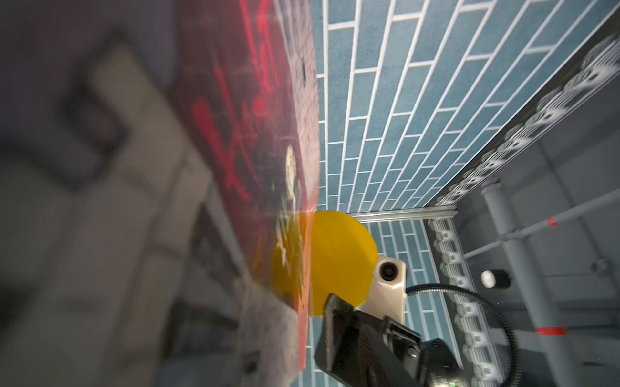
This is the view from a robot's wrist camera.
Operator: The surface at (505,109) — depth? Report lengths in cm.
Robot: Looks like 40.5 centimeters.
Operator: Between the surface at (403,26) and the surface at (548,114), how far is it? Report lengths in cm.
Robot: roughly 37.9 centimeters
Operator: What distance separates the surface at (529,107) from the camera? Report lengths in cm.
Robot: 40.3 centimeters from the camera.
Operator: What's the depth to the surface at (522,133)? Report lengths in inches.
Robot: About 18.3 inches from the camera.
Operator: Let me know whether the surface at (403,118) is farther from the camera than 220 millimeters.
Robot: Yes.
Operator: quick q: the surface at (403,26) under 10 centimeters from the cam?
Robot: No.
